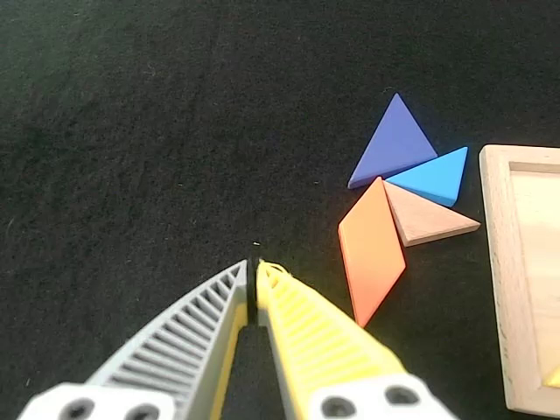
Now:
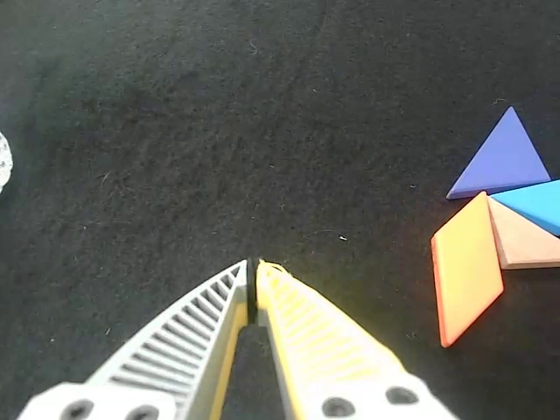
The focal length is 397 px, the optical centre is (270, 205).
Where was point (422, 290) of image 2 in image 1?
[334, 280]
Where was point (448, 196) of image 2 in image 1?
[349, 186]
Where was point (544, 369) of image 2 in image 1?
[454, 335]
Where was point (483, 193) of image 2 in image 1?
[379, 179]
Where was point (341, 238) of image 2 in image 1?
[255, 244]
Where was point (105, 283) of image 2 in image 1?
[21, 332]
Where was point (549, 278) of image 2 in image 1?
[449, 248]
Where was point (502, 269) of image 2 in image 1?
[404, 246]
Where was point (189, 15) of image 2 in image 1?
[83, 45]
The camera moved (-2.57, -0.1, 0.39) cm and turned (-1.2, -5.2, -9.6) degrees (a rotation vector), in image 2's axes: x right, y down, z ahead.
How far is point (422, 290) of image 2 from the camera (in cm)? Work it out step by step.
Match in image 1: (334, 280)
Lens distortion: small
Without the rotation = (334, 280) rotated by (1.2, 5.2, 9.6) degrees = (358, 285)
Shift in x = 358 − 422 = -64 px
Pixels from centre = 358 − 270 = 88 px
Depth = (focal length × move right − pixels from centre × move ahead) / shift = (397 × (-2.57) − 88 × 0.39) / (-64) = (-1020.29 − 34.32) / (-64) = -1054.61 / (-64) = 16.5 cm
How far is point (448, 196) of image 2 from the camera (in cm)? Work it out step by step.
Match in image 1: (349, 186)
Lens distortion: small
Without the rotation = (349, 186) rotated by (1.2, 5.2, 9.6) degrees = (390, 194)
Shift in x = 390 − 448 = -58 px
Pixels from centre = 390 − 270 = 120 px
Depth = (focal length × move right − pixels from centre × move ahead) / shift = (397 × (-2.57) − 120 × 0.39) / (-58) = (-1020.29 − 46.8) / (-58) = -1067.09 / (-58) = 18.4 cm
